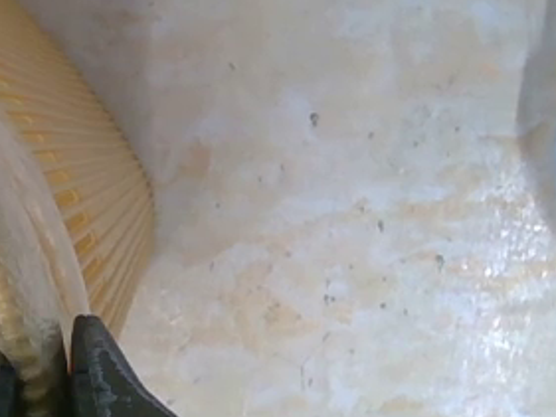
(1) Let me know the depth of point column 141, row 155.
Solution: 40.9cm
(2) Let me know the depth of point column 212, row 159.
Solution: 40.8cm
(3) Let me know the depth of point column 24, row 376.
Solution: 11.3cm
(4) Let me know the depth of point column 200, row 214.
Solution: 41.2cm
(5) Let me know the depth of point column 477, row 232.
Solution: 40.8cm
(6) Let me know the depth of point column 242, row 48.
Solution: 40.2cm
